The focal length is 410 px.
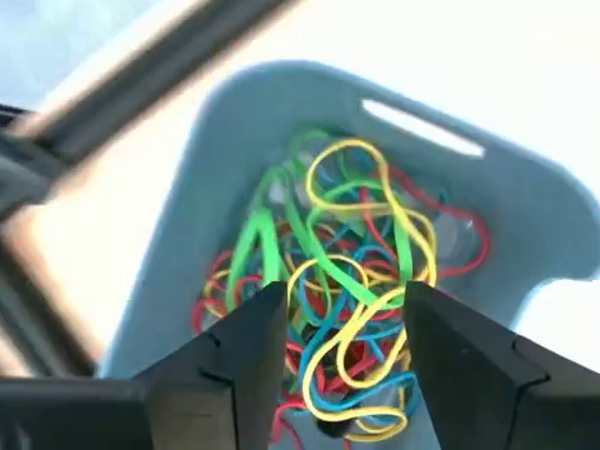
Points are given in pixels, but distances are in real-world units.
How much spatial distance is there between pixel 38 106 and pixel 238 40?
12.5cm

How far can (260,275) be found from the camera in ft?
0.653

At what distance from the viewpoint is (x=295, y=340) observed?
19.0cm

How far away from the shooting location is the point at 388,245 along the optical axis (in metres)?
0.194

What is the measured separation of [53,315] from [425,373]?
0.217 metres

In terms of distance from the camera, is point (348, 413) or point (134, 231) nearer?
point (348, 413)

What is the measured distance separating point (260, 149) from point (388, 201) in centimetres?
6.4

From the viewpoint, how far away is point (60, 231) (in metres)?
0.223

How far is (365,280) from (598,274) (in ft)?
0.290

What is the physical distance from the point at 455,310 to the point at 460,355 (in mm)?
13

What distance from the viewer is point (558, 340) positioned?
21.0 centimetres

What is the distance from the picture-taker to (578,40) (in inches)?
7.63

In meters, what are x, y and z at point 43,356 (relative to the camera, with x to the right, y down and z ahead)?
(-0.138, 0.071, 0.213)

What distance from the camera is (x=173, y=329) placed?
0.618 feet

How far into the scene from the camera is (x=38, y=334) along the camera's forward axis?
212 millimetres

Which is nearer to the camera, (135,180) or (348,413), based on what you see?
(348,413)

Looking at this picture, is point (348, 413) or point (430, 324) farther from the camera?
point (348, 413)

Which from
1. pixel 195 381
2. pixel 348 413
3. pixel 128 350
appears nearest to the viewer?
pixel 195 381

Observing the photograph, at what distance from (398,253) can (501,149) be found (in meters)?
0.076

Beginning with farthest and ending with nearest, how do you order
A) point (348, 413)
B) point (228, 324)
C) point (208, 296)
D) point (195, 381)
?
point (208, 296)
point (348, 413)
point (228, 324)
point (195, 381)

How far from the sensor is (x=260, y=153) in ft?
0.635

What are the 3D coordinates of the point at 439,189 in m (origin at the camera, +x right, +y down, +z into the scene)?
(0.068, -0.017, 0.199)

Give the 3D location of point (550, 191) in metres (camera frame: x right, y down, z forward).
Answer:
(0.085, -0.011, 0.137)
